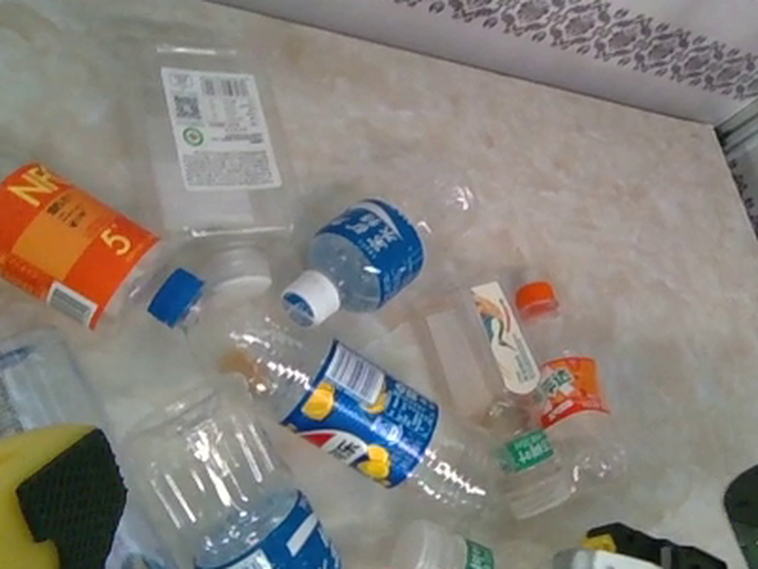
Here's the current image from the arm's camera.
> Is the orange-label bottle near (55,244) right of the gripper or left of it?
I'd say left.
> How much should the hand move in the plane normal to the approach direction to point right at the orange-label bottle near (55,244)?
It's 210 mm to the left and 109 mm down.
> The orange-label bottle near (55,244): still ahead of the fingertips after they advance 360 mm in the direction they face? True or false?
false
